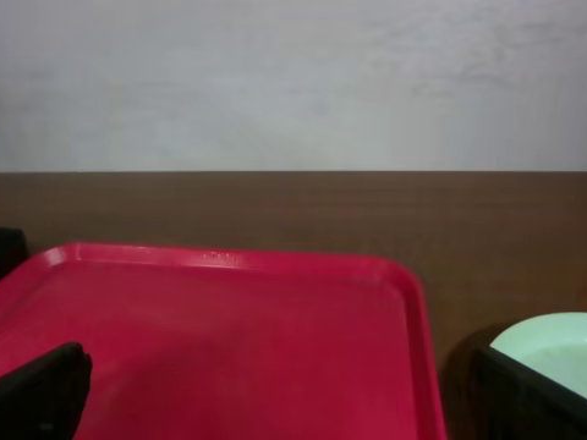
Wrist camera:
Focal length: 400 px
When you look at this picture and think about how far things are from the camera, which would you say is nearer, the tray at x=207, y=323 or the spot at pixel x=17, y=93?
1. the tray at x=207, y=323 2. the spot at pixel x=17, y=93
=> 1.
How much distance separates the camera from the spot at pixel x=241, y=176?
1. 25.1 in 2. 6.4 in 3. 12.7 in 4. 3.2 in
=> 1.
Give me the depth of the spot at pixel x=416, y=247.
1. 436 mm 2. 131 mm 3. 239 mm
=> 1.
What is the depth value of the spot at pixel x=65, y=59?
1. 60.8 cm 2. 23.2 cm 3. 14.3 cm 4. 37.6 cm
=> 1.
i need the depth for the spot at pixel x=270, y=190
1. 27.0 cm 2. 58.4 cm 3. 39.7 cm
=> 2.
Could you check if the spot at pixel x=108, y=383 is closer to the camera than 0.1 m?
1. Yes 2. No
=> 2.
